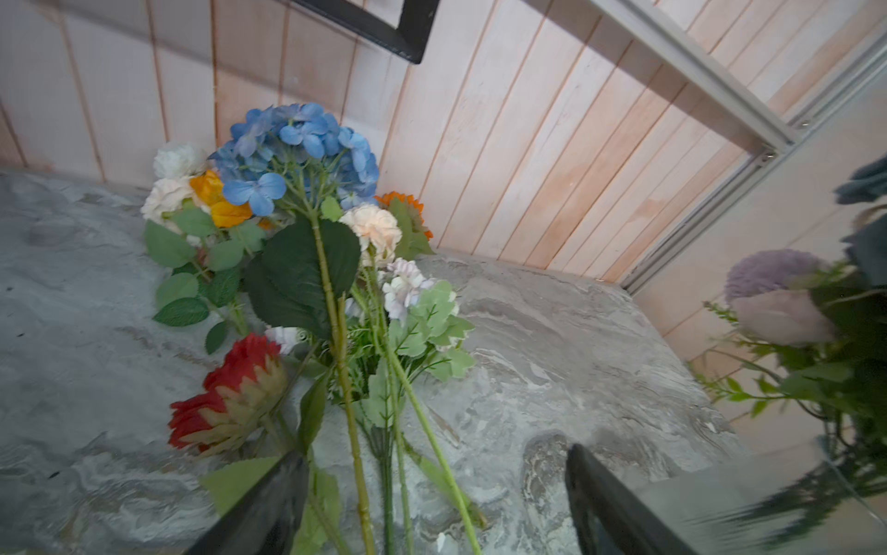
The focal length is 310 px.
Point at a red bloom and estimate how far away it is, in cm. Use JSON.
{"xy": [214, 421], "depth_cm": 20.6}
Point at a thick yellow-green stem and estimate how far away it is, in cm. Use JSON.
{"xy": [337, 311], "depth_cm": 30.7}
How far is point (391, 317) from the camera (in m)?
0.323
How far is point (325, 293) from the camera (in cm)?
31.1
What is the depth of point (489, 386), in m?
0.397
